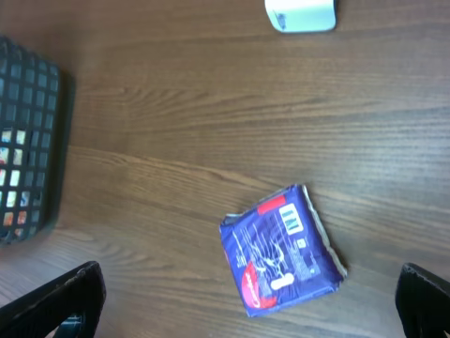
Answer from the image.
> How far should you strafe to line up with the purple pack near column 287, row 268? Give it in meters. Format: JSON Positive means right.
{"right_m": 0.044}
> How much distance separates the camera from the purple pack near column 287, row 268? Give it in meters. Format: JSON
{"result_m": 0.353}
